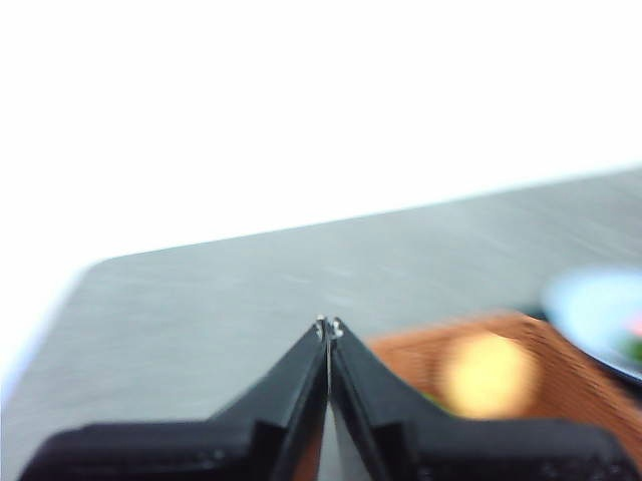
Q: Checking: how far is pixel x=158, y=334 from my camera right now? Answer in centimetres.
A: About 57.6 cm
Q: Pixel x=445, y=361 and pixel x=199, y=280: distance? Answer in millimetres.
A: About 408 mm
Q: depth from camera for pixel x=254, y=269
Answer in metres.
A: About 0.690 m
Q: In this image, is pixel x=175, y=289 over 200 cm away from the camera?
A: No
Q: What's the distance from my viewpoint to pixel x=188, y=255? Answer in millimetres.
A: About 763 mm
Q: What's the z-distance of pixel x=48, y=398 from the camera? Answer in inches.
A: About 19.6 in
